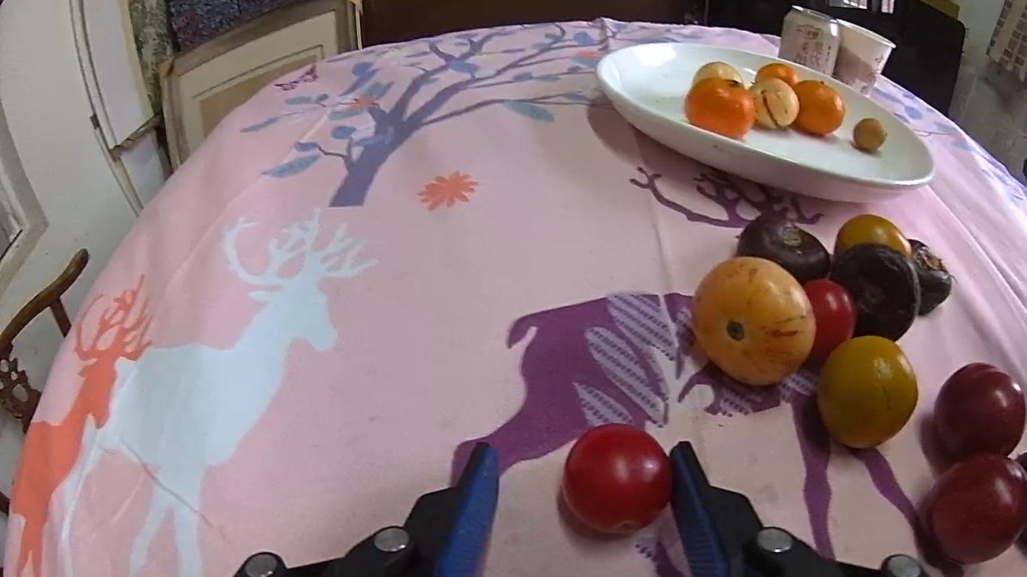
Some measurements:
Quick one: is the red plum under 6.9 centimeters wide? Yep.
Work out whether the red plum or the big yellow-orange striped fruit is the more distant one. The big yellow-orange striped fruit.
What's the camera depth reading for the pink deer tablecloth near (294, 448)? Round it. 13 centimeters.
